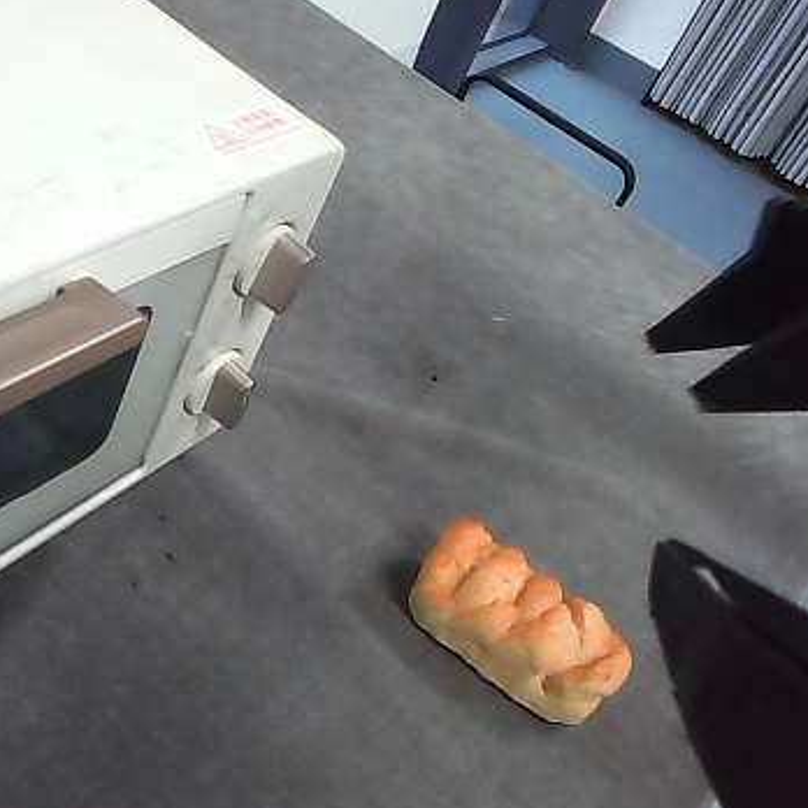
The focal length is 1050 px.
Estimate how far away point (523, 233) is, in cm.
86.7
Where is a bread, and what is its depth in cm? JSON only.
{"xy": [537, 641], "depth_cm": 48.8}
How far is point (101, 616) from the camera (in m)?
0.47
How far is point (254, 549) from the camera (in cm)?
52.6
